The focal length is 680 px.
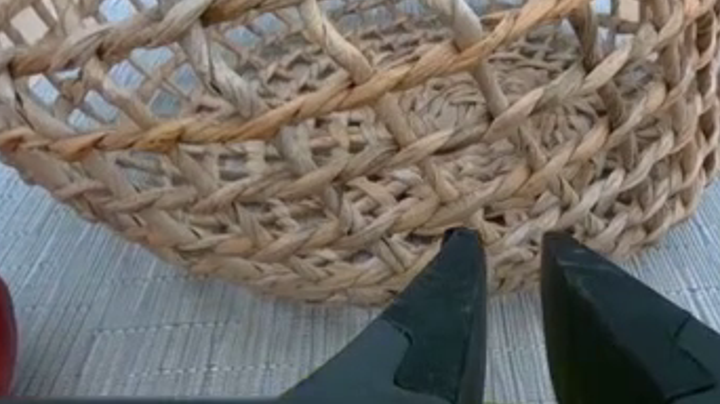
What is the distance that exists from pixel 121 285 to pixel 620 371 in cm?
24.2

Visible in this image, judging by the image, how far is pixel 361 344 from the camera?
0.07 meters

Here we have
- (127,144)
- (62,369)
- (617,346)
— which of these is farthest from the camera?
(62,369)

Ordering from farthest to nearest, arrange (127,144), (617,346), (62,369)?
(62,369)
(127,144)
(617,346)

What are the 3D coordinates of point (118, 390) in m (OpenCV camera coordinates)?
(-0.078, 0.061, 0.244)

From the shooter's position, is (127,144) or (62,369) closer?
(127,144)

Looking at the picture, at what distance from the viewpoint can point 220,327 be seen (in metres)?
0.26

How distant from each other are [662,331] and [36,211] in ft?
0.99

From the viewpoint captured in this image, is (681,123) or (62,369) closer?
(681,123)

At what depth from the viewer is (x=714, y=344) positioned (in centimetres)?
6.6

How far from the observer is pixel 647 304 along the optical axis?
0.08m

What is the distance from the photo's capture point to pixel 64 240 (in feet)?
0.99

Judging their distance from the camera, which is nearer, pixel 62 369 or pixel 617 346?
pixel 617 346

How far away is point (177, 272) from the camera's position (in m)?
0.28

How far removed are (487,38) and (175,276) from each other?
194 millimetres

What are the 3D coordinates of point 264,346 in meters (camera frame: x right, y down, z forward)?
(-0.032, 0.050, 0.253)

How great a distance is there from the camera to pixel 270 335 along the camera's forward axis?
256 mm

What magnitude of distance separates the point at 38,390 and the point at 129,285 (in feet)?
0.16

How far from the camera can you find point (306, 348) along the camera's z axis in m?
0.25

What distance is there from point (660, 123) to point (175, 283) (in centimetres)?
19.2

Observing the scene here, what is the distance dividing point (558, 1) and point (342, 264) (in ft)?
0.27

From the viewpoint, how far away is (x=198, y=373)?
9.70 inches

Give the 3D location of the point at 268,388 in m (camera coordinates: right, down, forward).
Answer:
(-0.029, 0.061, 0.239)
